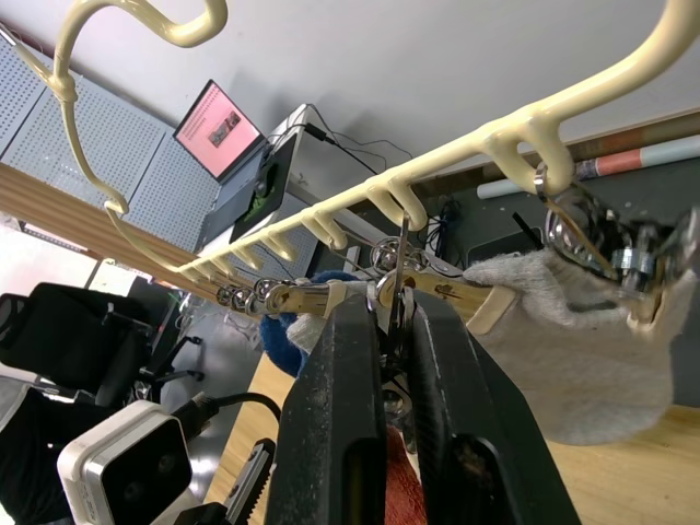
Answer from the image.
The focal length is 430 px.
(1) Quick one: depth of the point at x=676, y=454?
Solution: approx. 251 millimeters
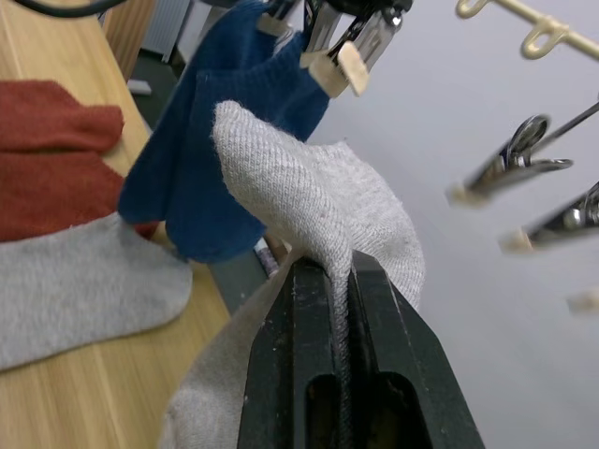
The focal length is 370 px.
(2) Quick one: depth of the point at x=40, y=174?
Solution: approx. 270 millimeters
